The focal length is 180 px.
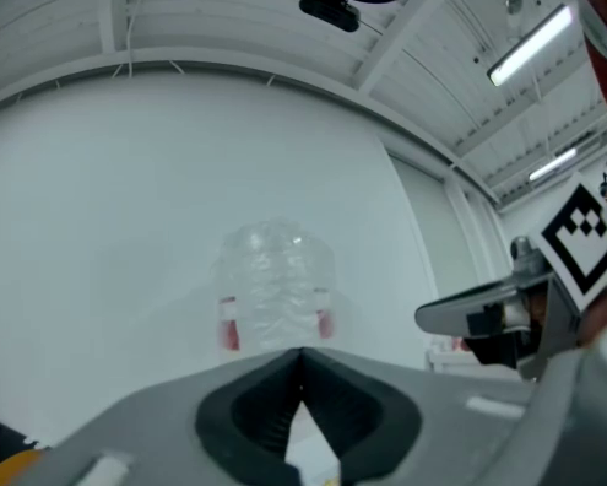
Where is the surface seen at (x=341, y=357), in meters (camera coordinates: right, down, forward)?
(0.021, 0.062, 0.089)

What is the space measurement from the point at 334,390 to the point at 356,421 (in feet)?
0.056

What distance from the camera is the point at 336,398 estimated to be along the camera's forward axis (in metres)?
0.066

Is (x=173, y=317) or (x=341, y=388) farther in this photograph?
(x=173, y=317)

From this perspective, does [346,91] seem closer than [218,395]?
No

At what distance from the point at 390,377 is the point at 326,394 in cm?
3.2

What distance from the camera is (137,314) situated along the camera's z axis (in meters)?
0.307

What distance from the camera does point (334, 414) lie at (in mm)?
65

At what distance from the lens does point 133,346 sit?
27.6cm

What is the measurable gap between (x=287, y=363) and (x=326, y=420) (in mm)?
36

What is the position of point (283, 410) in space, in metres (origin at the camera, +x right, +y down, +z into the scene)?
(-0.009, 0.090, 0.076)

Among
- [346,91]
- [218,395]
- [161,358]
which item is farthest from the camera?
[346,91]

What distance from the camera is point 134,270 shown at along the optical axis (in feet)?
1.103

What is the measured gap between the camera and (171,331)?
12.83 inches

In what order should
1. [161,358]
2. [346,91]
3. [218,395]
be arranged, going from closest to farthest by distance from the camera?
[218,395] → [161,358] → [346,91]

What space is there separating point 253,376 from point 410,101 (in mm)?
2018

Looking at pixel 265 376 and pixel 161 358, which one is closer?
pixel 265 376

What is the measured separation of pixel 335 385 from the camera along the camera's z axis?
6.8cm

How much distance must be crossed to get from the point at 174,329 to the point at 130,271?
17.7 centimetres

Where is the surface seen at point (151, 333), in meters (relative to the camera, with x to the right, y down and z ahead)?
(-0.336, 0.196, 0.306)

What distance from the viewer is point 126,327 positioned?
0.285 meters

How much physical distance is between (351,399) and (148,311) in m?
0.461

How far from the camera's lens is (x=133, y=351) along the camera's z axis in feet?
0.891
